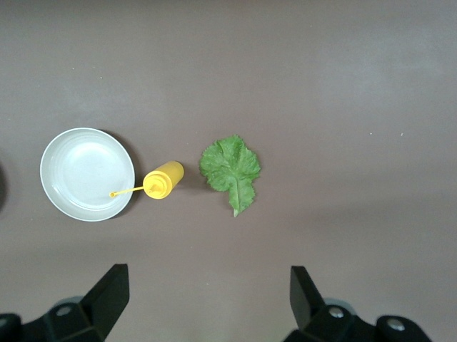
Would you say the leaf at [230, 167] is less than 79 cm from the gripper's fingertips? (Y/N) Y
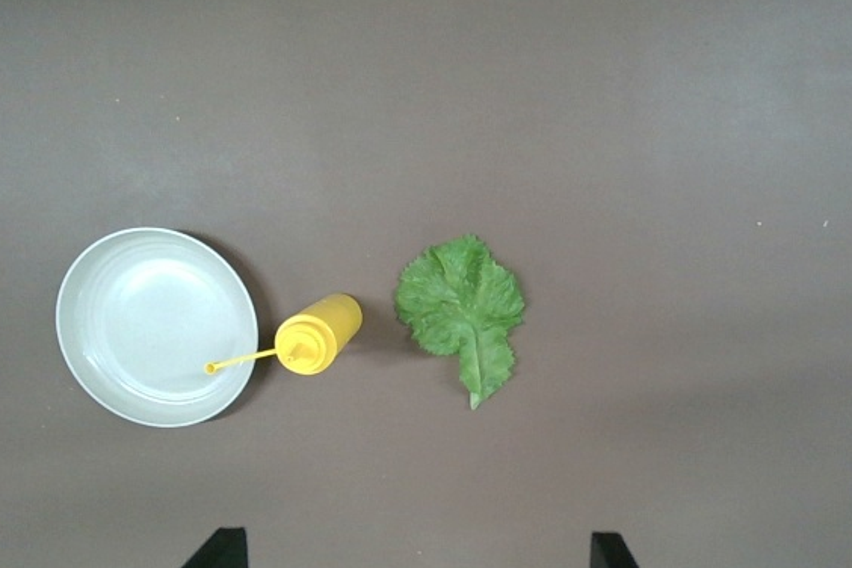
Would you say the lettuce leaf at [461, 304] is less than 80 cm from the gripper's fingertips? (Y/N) Y
